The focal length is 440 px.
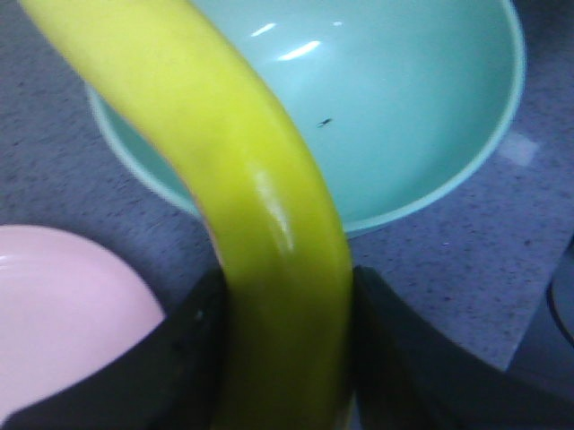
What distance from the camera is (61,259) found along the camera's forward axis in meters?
0.23

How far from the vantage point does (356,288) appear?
106 mm

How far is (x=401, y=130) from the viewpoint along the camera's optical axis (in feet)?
0.87

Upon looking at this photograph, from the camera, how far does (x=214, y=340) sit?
9.4 cm

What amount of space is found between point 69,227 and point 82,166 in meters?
0.04

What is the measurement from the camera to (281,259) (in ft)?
0.33

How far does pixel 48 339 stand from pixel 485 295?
0.24 meters

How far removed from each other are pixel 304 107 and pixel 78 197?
0.15 metres

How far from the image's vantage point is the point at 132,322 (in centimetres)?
22.8

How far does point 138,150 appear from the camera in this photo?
0.610 ft

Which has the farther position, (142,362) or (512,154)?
(512,154)

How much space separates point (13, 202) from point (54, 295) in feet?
0.22

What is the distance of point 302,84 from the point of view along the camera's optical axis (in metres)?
0.29

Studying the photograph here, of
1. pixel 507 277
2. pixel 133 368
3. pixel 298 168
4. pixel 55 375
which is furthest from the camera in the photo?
pixel 507 277

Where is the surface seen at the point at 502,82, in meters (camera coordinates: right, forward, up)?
(0.099, 0.206, 0.053)

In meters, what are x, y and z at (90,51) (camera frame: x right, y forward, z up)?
(-0.047, 0.107, 0.035)

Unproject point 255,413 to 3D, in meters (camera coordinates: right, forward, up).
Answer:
(-0.008, 0.105, -0.051)

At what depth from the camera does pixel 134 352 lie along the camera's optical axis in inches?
3.08

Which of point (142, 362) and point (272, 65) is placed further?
point (272, 65)

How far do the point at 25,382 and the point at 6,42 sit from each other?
228 mm

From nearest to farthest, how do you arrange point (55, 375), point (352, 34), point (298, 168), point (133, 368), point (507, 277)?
point (133, 368) → point (298, 168) → point (55, 375) → point (507, 277) → point (352, 34)

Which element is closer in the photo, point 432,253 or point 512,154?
point 432,253

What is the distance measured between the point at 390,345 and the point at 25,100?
29.8cm
